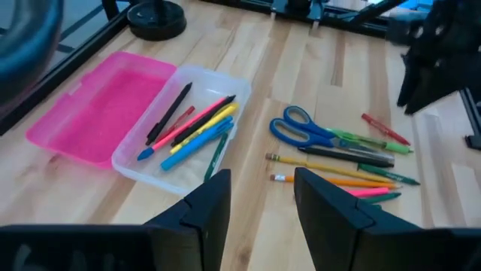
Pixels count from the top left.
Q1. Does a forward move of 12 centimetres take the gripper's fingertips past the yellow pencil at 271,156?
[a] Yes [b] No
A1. [b]

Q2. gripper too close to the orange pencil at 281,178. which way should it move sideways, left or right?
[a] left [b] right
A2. [a]

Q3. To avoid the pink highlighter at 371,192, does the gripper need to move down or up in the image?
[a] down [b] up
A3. [b]

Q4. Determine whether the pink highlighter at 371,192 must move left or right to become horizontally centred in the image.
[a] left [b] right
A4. [a]

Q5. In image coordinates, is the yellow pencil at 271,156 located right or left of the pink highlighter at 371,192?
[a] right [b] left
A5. [b]

